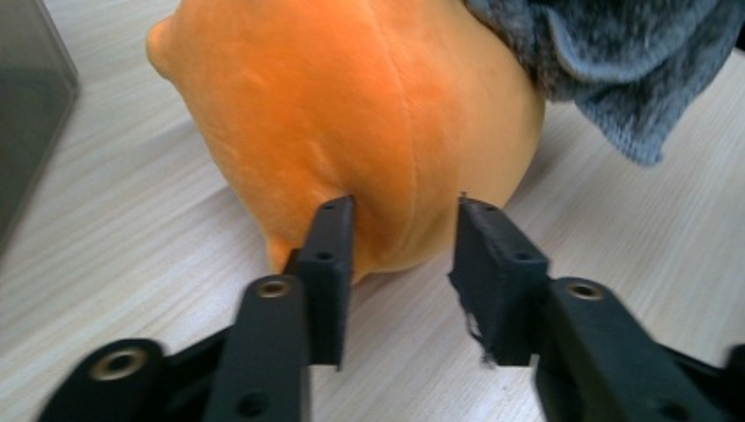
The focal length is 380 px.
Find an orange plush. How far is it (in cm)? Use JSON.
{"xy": [366, 99], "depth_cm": 10.4}
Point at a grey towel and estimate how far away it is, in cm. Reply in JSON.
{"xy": [622, 57], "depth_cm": 11.1}
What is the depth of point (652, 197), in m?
0.205
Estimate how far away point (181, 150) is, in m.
0.188
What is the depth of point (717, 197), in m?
0.211
